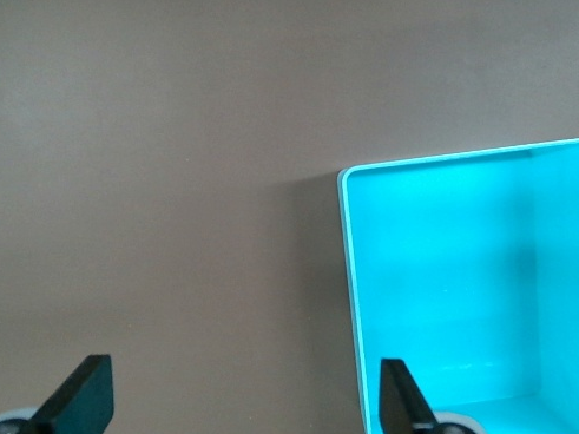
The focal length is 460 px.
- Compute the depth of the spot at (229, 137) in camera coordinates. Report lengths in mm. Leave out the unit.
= 498
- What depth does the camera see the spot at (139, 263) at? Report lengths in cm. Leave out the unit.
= 51.7
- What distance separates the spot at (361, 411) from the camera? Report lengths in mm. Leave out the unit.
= 556
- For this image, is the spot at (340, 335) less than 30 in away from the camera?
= yes
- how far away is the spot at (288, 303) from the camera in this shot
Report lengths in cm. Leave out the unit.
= 53.2
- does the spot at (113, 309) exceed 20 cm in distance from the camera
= yes
